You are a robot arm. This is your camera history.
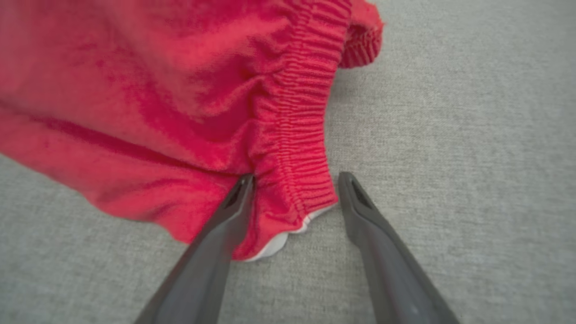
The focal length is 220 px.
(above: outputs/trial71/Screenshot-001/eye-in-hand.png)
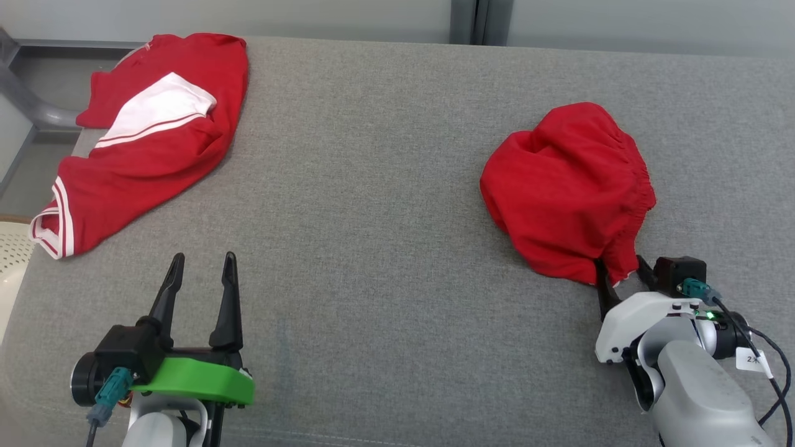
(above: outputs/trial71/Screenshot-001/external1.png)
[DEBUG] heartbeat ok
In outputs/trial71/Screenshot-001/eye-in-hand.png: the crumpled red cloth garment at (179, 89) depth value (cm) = 9
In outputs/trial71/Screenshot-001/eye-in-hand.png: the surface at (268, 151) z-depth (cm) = 9
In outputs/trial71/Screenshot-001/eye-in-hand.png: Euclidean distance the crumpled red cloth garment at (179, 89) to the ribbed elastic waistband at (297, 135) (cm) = 5
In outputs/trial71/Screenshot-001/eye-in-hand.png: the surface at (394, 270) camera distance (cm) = 6
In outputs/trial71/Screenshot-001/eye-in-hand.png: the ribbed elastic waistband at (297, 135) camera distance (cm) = 9
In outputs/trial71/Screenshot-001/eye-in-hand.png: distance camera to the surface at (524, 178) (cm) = 9
